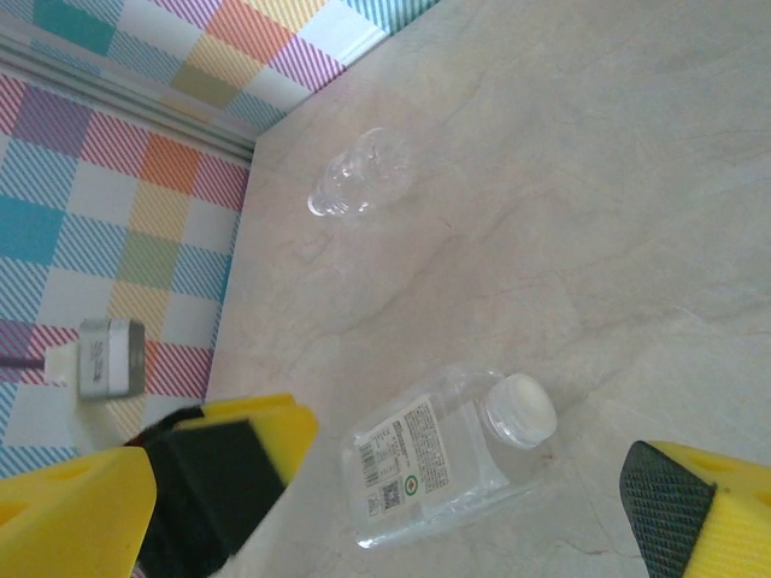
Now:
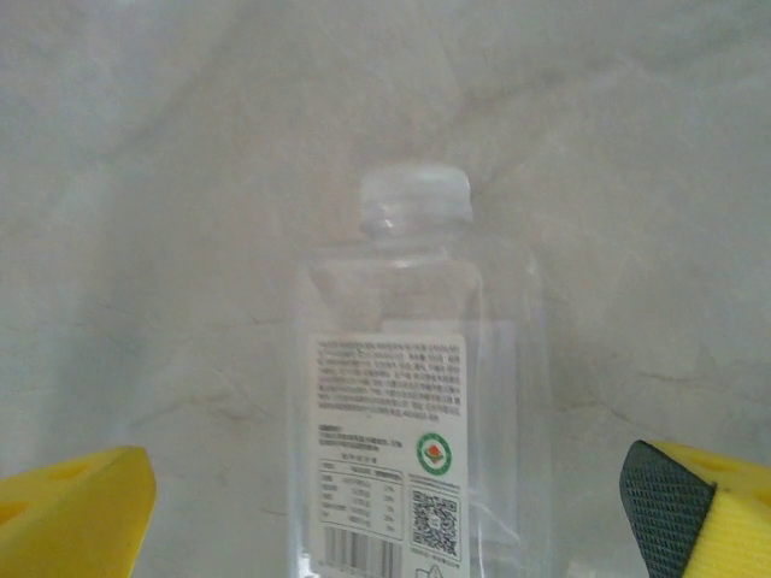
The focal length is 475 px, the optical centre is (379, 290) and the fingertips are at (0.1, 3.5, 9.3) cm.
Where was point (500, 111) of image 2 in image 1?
[605, 336]
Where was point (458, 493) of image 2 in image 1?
out of view
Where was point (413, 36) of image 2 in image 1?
[547, 280]
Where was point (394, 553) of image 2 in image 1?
out of view
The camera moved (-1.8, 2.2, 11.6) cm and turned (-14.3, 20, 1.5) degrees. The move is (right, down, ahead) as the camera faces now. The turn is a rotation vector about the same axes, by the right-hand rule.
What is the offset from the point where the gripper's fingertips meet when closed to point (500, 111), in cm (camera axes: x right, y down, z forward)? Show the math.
In image 1: (605, 336)
Lens distortion: small
Without the rotation = (605, 336) rotated by (14.3, -20, -1.5) degrees = (424, 213)
Parallax in y = 213 − 111 = 102 px
Pixels from centre = 213 − 290 = -77 px
Depth = (focal length × move down − pixels from centre × move ahead) / parallax = (475 × 2.2 − (-77) × 11.6) / 102 = (1045 − (-893.2)) / 102 = 1938.2 / 102 = 19.0 cm
Right of the camera = (x − centre x) × depth / focal length = (500 − 379) × 19.0 / 475 = 4.8 cm
Down from the camera = (y − centre y) × depth / focal length = (111 − 290) × 19.0 / 475 = -7.2 cm
From the fingertips = (right, down, depth) − fingertips = (4.8, -7.2, 19.0) − (0.1, 3.5, 9.3) = (4.7, -10.7, 9.7) cm
Between the fingers? no
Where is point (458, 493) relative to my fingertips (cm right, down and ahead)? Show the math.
In image 1: out of view, so can't triangulate
Depth ≈ 13.7 cm
Right of the camera = (x − centre x) × depth / focal length = (458 − 379) × 13.7 / 475 = 2.3 cm
Down from the camera = (y − centre y) × depth / focal length = (493 − 290) × 13.7 / 475 = 5.9 cm
From the fingertips = (right, down, depth) − fingertips = (2.3, 5.9, 13.7) − (0.1, 3.5, 9.3) = (2.2, 2.4, 4.4) cm
Between the fingers? no
